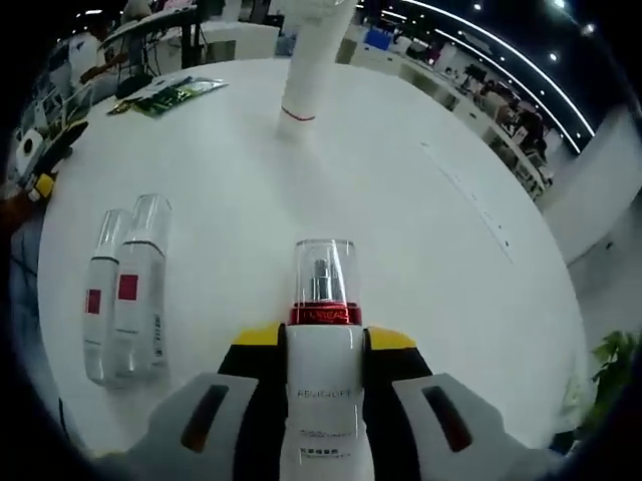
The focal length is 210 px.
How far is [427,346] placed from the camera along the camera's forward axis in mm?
144

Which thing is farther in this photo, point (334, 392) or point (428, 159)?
point (428, 159)

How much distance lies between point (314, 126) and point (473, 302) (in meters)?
0.292

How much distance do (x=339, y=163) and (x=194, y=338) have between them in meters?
0.216

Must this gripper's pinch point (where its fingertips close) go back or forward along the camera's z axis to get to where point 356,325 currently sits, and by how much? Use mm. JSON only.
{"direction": "back", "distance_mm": 31}

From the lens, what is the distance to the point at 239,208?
164 mm

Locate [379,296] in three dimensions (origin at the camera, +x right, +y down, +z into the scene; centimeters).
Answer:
(4.2, 4.8, 15.7)

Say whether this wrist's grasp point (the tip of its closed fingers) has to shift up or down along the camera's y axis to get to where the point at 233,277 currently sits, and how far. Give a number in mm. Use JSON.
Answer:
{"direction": "up", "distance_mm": 27}

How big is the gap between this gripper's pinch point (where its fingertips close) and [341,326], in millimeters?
35

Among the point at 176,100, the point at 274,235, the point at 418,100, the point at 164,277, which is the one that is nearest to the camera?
the point at 164,277

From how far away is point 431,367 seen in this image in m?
0.134

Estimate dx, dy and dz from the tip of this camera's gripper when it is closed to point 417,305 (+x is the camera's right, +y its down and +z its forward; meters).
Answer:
(0.068, 0.004, 0.034)

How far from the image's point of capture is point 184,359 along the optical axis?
0.094 m

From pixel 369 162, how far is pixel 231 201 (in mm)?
167

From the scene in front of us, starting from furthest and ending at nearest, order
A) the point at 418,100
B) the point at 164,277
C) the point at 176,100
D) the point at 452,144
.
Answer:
1. the point at 418,100
2. the point at 452,144
3. the point at 176,100
4. the point at 164,277

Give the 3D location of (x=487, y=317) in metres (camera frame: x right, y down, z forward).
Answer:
(0.183, 0.093, 0.175)

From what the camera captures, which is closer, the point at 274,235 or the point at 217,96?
the point at 274,235

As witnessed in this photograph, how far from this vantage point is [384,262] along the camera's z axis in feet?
0.577

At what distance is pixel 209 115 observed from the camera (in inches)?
8.82

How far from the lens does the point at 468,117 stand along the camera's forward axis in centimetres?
146.8

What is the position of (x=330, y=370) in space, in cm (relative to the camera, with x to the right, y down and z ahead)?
(0.2, 6.1, 8.2)

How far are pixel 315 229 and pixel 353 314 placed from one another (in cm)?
8.8

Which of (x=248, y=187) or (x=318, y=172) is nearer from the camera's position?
(x=248, y=187)

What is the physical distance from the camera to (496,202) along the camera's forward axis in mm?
329

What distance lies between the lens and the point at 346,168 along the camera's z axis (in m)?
0.227

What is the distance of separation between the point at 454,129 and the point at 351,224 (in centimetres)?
59.2

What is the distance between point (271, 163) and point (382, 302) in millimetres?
165
